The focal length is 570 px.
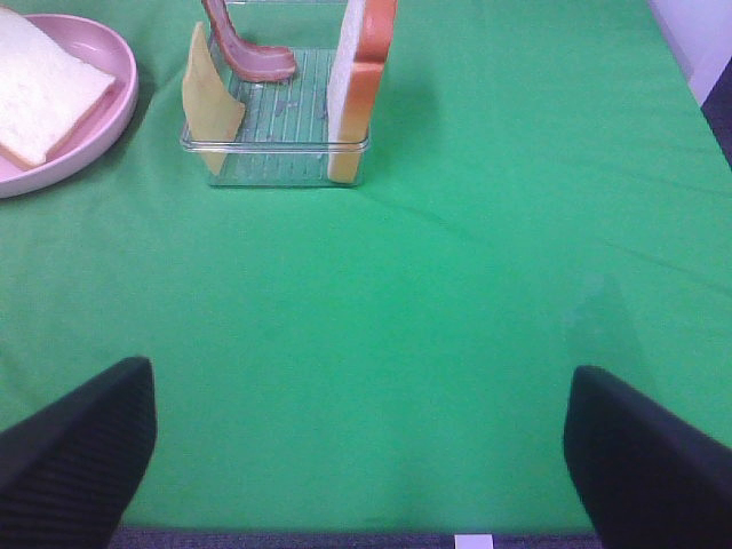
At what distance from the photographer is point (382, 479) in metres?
0.314

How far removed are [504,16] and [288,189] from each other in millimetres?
294

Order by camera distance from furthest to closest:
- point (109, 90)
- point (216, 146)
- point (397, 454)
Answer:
1. point (109, 90)
2. point (216, 146)
3. point (397, 454)

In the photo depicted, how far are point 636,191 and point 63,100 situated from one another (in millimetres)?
449

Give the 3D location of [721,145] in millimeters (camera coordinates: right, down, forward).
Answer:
(289, -88, 470)

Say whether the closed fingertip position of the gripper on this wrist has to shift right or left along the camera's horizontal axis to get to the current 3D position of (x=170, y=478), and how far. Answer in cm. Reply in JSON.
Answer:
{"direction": "left", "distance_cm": 10.7}

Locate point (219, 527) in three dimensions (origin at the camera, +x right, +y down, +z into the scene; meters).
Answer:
(-0.077, 0.143, 0.301)

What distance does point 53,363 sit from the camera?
0.353 metres

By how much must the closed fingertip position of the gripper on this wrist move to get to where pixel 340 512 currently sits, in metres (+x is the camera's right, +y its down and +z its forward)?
(-0.014, 0.106, 0.184)

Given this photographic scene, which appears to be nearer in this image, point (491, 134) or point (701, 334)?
point (701, 334)

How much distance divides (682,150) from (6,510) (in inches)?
19.50

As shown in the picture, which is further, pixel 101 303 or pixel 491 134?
pixel 491 134

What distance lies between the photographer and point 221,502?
1.011ft

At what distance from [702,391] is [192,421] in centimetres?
30.0

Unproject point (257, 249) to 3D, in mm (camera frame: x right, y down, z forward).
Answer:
(-76, -3, 400)

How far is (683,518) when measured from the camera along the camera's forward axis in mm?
83

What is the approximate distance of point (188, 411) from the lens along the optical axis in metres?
0.336

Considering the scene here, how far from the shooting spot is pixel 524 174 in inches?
17.31

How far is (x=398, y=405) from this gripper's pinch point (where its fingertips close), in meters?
0.225

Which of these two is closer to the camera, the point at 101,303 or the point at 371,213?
the point at 101,303

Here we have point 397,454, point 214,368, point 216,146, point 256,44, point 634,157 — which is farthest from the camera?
point 256,44

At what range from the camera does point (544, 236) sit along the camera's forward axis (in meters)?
0.406

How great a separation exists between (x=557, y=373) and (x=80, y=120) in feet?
1.351

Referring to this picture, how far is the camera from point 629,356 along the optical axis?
354 mm

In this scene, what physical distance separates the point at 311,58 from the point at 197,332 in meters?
0.282

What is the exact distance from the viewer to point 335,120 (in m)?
0.405

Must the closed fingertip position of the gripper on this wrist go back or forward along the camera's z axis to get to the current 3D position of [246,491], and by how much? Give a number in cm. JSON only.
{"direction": "forward", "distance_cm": 19.1}
